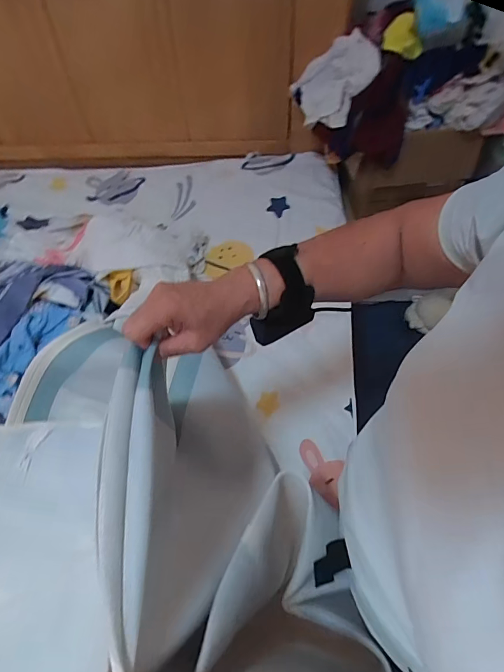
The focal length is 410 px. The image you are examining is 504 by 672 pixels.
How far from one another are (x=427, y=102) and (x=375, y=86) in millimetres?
143

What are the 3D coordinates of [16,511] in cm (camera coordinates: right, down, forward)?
(-47.0, 34.9, 81.5)

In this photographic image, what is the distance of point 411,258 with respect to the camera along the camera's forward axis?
41.2 centimetres

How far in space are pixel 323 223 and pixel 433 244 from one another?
2.688 feet

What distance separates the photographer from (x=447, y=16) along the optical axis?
78.7 centimetres

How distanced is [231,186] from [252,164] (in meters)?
0.091

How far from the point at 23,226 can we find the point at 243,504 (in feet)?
3.192

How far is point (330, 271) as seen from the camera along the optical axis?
399 millimetres

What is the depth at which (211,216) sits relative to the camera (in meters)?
1.124

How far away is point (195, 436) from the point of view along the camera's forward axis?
2.278ft

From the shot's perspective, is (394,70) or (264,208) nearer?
(394,70)

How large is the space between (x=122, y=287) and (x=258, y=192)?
0.477 metres

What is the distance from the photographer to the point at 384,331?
137.0 centimetres

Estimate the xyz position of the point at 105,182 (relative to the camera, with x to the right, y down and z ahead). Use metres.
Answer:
(-0.455, -0.477, 1.270)

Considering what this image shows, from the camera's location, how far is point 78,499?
84.2cm

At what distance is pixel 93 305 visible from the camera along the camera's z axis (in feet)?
3.127

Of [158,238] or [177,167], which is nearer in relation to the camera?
[158,238]

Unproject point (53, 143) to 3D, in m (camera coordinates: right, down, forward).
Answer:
(-0.615, -0.597, 1.270)

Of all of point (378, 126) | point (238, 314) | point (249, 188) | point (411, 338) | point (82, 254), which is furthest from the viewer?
point (411, 338)

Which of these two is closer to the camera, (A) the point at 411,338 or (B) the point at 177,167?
(B) the point at 177,167

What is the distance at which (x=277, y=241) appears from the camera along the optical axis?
1185mm

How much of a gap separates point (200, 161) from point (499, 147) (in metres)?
0.803

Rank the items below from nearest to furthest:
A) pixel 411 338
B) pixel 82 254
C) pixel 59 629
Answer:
1. pixel 59 629
2. pixel 82 254
3. pixel 411 338
